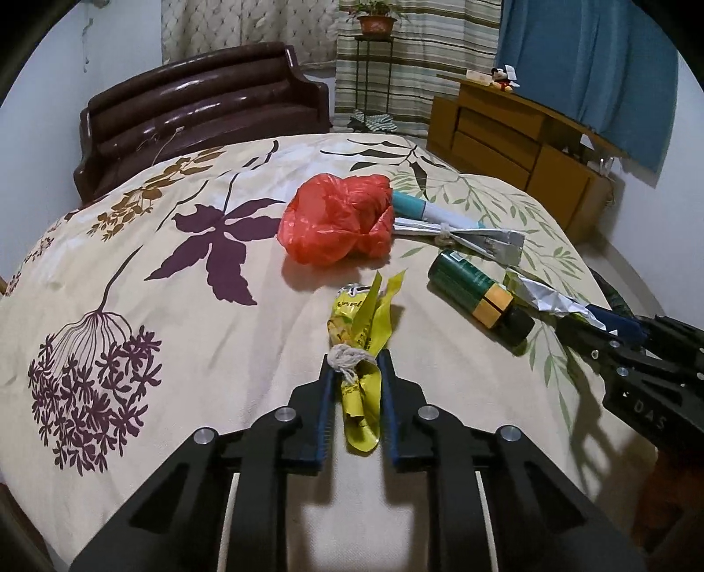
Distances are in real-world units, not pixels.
direct distance the spot at pixel column 585, row 288–the spot at pixel column 508, row 278: 3.7 in.
the spot at pixel column 301, row 345 z distance from camera: 5.3 in.
the spot at pixel column 508, row 278/the spot at pixel column 361, row 164 farther from lens: The spot at pixel column 361, row 164.
